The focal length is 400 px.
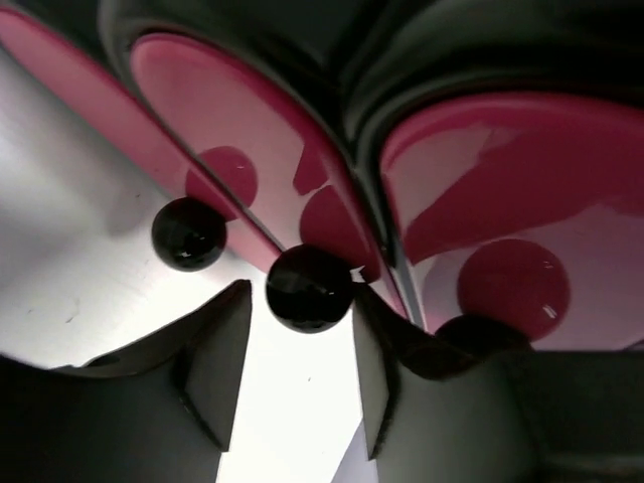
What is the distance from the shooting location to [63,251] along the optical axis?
0.515 ft

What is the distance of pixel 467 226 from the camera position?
0.248 ft

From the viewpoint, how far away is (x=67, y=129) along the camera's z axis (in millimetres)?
143

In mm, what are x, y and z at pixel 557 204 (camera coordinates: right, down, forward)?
(37, -6, 60)

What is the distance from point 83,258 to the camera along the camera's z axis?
165 mm

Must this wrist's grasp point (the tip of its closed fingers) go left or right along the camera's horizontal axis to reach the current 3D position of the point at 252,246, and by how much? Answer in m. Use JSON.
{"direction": "left", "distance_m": 0.024}

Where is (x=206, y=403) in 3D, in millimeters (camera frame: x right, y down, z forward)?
(-26, 38, 94)

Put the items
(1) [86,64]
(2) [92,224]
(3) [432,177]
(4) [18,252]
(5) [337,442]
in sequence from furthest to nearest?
1. (5) [337,442]
2. (2) [92,224]
3. (4) [18,252]
4. (1) [86,64]
5. (3) [432,177]

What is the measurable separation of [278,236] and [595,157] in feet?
0.350

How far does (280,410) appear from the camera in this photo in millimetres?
403

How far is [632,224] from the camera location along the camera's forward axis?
5.6cm

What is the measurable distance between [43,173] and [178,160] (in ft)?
0.189

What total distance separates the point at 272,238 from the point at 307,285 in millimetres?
34

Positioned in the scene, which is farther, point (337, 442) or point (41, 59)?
point (337, 442)

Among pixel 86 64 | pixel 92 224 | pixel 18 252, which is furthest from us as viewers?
pixel 92 224

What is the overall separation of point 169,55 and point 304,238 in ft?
0.231

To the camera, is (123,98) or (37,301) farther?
(37,301)

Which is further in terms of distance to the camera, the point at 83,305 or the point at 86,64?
the point at 83,305

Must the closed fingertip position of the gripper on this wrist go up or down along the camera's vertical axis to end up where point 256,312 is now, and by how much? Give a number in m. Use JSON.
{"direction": "down", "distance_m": 0.034}

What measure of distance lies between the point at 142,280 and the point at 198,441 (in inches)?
5.00

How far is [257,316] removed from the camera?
0.301 meters

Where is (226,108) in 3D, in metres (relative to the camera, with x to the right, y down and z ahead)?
(-0.018, -0.028, 0.079)

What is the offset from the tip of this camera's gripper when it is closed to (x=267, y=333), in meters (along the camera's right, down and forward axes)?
(-0.034, 0.056, 0.176)

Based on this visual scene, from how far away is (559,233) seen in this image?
65mm

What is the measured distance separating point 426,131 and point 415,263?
48mm

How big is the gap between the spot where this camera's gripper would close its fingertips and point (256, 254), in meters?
0.054

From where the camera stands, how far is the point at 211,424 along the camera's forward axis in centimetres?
9.8
